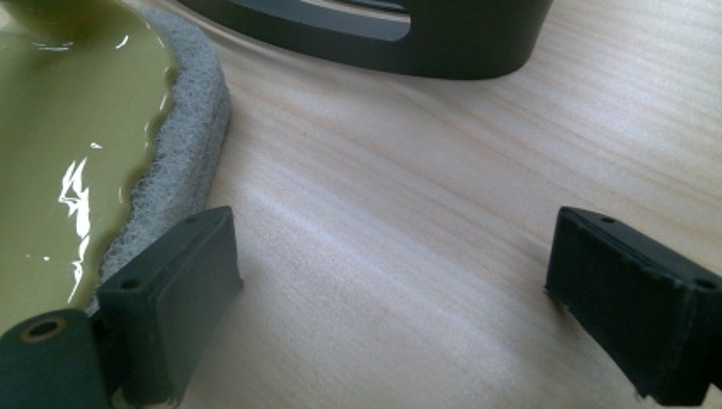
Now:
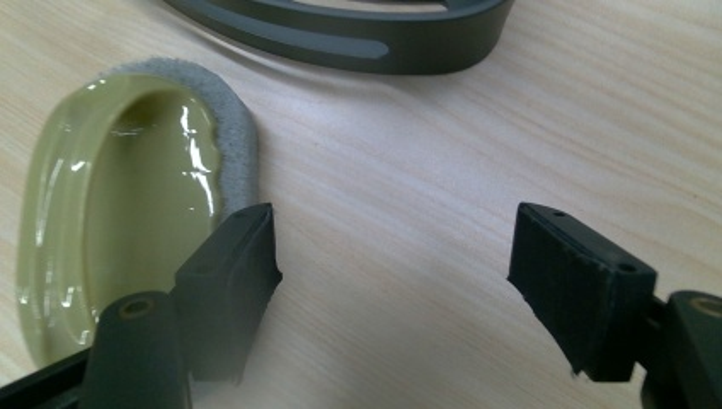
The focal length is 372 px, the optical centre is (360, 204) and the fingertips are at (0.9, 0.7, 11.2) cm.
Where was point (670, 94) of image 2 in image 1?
out of view
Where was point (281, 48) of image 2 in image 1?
[282, 29]
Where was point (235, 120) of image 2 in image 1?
[205, 69]
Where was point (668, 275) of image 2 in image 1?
out of view
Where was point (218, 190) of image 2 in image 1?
[154, 140]
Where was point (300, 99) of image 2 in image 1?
[292, 87]
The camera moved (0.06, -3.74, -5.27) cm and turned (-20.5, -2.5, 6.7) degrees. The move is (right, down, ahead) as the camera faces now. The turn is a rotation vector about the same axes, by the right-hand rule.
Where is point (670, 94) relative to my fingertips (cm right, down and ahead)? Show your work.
Match in image 1: out of view, so can't triangulate
Depth by eye ≈ 15.3 cm
Right of the camera ≈ 12.9 cm
Down from the camera ≈ -4.6 cm
Offset = (right, down, depth) − fingertips = (12.9, -4.6, 15.3) − (0.9, 0.7, 11.2) = (12.0, -5.3, 4.1) cm
Would the fingertips close on that exact spot? no
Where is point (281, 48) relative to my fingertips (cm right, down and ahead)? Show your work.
Match in image 1: (282, 29)
Lens distortion: small
Corrected for the turn = (282, 29) rotated by (20.5, 2.5, -6.7) degrees = (245, -159)
Parallax in y = -159 − 48 = -207 px
Pixels from centre = -159 − 204 = -363 px
Depth = (focal length × move down − pixels from centre × move ahead) / parallax = (372 × (-3.74) − (-363) × (-5.27)) / (-207) = (-1391.28 − 1913.01) / (-207) = -3304.29 / (-207) = 16.0 cm
Right of the camera = (x − centre x) × depth / focal length = (281 − 360) × 16.0 / 372 = -3.4 cm
Down from the camera = (y − centre y) × depth / focal length = (48 − 204) × 16.0 / 372 = -6.7 cm
Offset = (right, down, depth) − fingertips = (-3.4, -6.7, 16.0) − (0.9, 0.7, 11.2) = (-4.3, -7.4, 4.8) cm
Would the fingertips close on that exact spot? no
